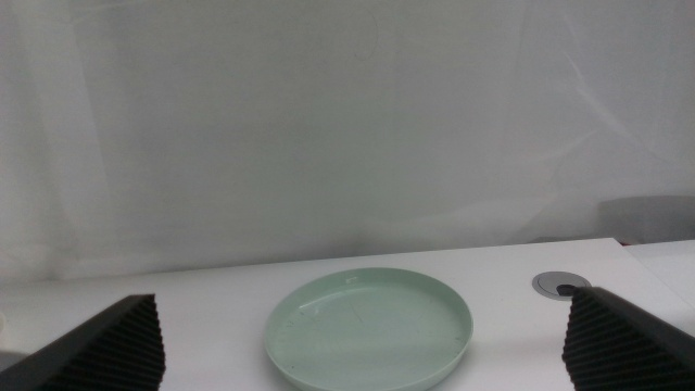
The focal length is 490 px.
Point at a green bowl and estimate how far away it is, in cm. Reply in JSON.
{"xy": [369, 325], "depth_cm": 45.9}
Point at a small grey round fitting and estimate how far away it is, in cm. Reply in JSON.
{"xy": [559, 285], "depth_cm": 50.8}
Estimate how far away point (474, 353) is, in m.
0.412
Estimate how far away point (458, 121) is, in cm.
58.3
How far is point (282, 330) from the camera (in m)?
0.460
